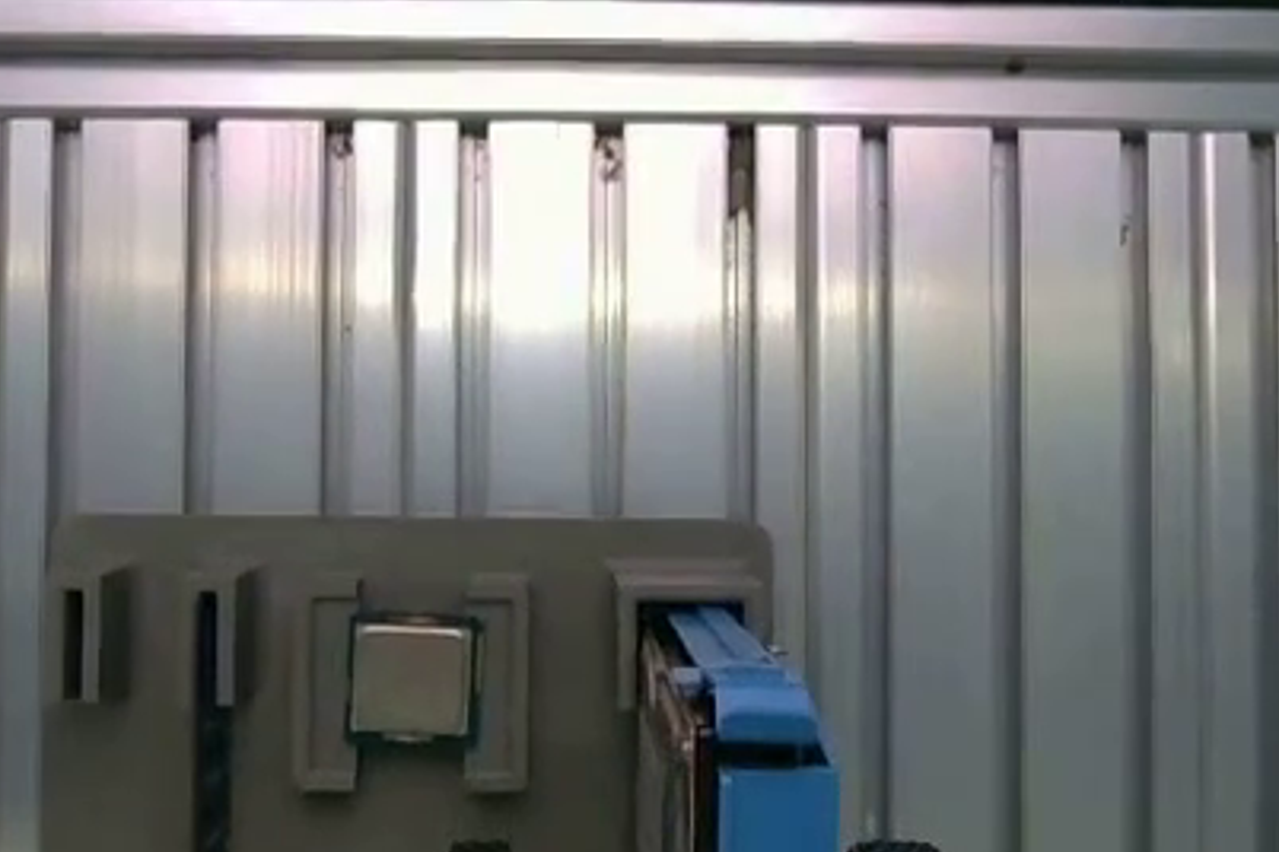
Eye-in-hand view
What vertical direction in the picture is the small square silver chip from the grey plastic holder plate at (345,821), up or down? Answer: up
Would you say the small square silver chip is wider than 0.05 meters? Answer: no
answer left or right: which way must the small square silver chip move to be horizontally centred in the image? Answer: right
